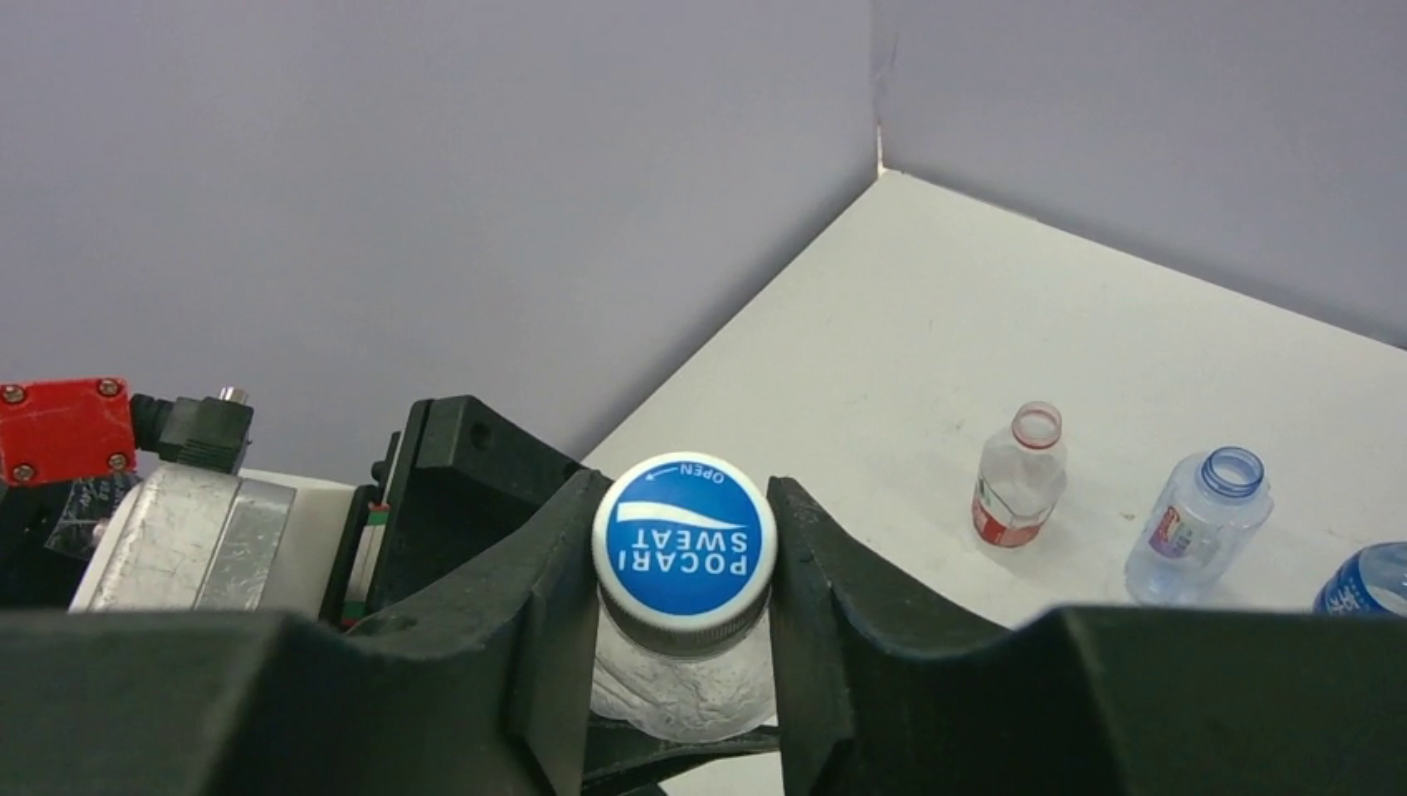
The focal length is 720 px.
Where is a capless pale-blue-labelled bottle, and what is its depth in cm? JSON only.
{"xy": [1198, 523], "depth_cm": 44.6}
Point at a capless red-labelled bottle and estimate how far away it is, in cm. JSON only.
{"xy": [1017, 475], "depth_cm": 52.2}
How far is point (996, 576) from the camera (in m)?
0.600
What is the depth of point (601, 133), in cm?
61.4
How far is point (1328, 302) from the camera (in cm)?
65.8
